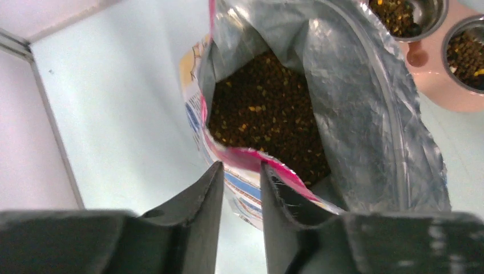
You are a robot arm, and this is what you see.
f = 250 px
Operator: how far away is the bag at (328, 39) from the camera in this shot
Measure in mm. Just the number.
Robot: 209
Operator: Which way must you shift to be aligned with the bag at (328, 39): left or right?
Robot: right
